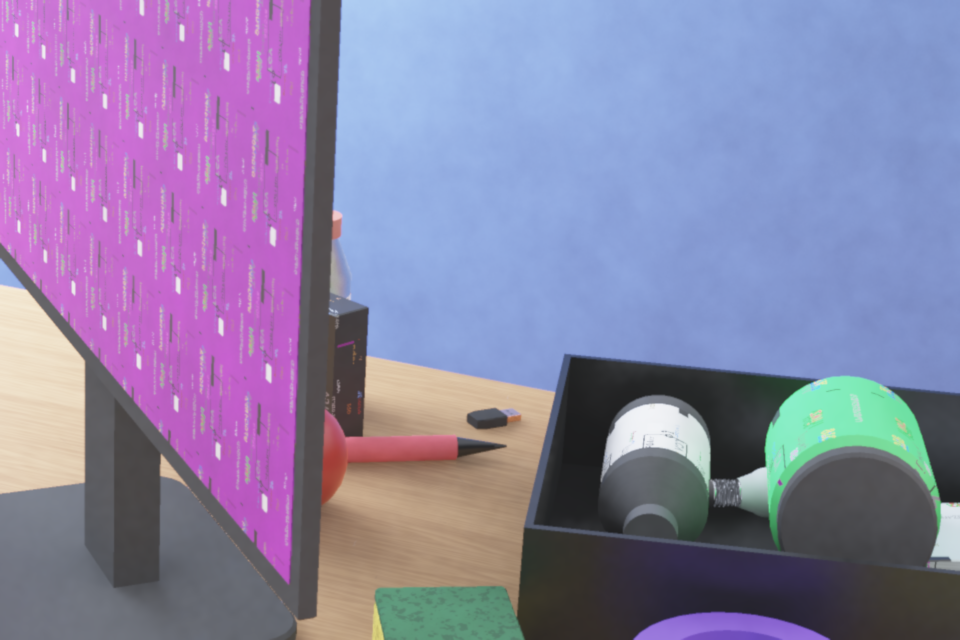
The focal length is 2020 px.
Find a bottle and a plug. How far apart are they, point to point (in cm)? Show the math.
Bottle: pixel (656, 471), depth ≈ 113.3 cm
Plug: pixel (492, 418), depth ≈ 133.3 cm
Offset across the image ≈ 9.3 cm
Depth offset = 133.3 − 113.3 = 20.0 cm
Straight-line distance = √(offset across the image² + depth offset²) = √(9.3² + 20.0²) = 22.1 cm
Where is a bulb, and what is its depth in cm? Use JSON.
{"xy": [742, 493], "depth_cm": 120.8}
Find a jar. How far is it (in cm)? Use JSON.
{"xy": [851, 475], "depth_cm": 104.0}
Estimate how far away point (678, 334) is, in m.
1.72
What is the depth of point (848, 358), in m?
1.67
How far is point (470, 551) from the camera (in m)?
1.16
